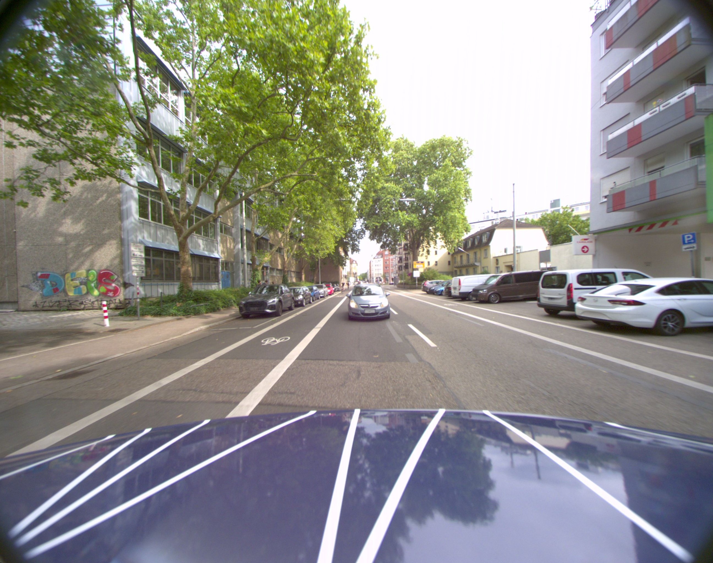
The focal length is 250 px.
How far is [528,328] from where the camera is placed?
8411 mm

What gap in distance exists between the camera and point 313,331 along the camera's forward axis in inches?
347

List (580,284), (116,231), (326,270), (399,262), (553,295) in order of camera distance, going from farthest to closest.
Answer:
1. (399,262)
2. (326,270)
3. (116,231)
4. (580,284)
5. (553,295)

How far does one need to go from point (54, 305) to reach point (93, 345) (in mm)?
11371

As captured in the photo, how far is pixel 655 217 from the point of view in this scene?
39.9ft

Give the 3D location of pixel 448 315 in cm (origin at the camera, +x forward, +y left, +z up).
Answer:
(1181, -427, -146)

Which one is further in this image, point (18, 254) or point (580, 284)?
point (18, 254)

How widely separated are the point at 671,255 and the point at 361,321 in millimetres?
19798

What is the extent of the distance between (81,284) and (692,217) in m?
29.8

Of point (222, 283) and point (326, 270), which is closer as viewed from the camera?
point (222, 283)

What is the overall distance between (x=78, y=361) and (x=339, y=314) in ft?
29.4

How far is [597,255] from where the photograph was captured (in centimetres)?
1517

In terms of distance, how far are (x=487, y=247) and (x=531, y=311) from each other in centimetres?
3774

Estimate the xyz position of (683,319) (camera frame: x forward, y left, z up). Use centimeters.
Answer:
(634, -826, -90)

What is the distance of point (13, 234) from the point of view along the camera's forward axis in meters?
14.1

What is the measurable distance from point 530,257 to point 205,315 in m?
39.5

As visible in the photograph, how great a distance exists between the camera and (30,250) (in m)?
14.1

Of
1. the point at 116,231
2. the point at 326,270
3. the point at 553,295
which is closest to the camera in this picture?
the point at 553,295

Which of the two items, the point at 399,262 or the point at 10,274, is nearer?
the point at 10,274

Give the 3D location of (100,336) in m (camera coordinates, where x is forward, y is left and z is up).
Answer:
(8.46, 8.70, -1.76)

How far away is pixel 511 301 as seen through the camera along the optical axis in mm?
16811

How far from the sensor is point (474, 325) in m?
9.14

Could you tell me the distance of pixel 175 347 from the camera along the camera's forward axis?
7.46 meters
